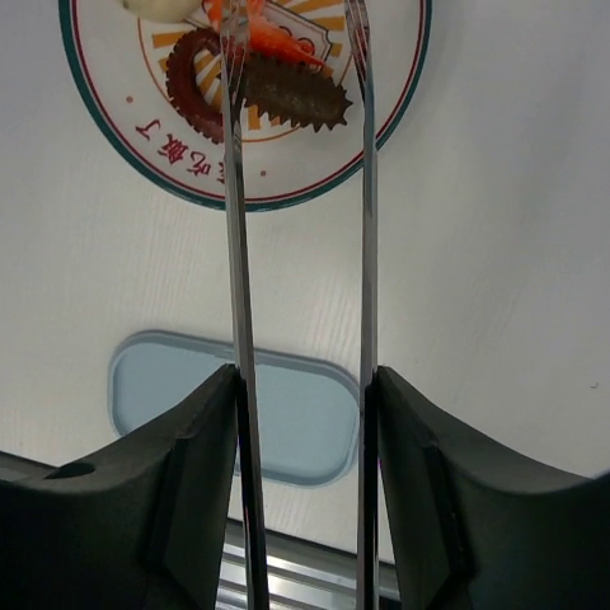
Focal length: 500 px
<question>From the tips of the fingers, how far is it to the plate located at column 118, row 51?
A: 15.1 cm
B: 24.3 cm</question>
<answer>B</answer>
<question>Give the distance from the end effector fingertips to the food located at column 287, row 92.
A: 18.1 cm
B: 28.0 cm</question>
<answer>A</answer>
